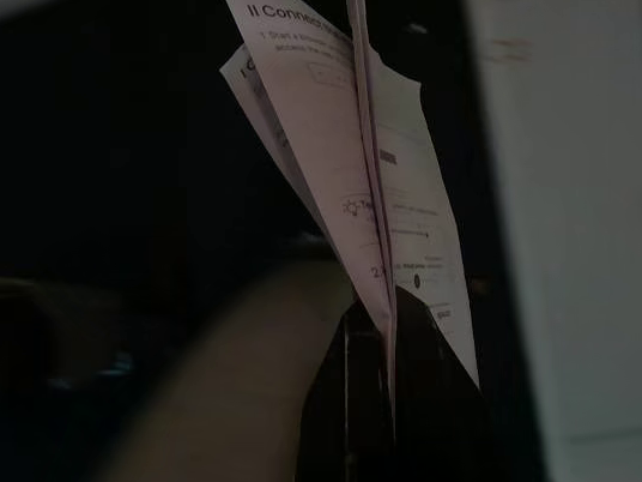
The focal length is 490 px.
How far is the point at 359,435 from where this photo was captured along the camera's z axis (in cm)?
6.7

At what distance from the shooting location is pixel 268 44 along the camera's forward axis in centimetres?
11.9

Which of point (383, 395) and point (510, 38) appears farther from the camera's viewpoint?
point (510, 38)

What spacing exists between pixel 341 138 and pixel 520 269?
21.66 inches

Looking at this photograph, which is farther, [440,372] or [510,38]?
[510,38]

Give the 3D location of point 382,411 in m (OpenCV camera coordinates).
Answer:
(0.009, 0.024, 0.069)

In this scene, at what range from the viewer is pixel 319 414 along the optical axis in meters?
0.070

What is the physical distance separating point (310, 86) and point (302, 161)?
2.5cm

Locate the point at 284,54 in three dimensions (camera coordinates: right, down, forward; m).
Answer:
(-0.009, -0.046, 0.119)

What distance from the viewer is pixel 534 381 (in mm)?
605

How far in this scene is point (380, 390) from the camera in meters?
0.072

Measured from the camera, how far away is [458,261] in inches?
6.58

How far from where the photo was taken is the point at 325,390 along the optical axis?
0.238 ft

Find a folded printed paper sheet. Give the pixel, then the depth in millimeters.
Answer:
[353, 162], 109 millimeters

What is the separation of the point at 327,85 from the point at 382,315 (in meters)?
0.062

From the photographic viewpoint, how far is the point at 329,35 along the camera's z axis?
0.131 metres
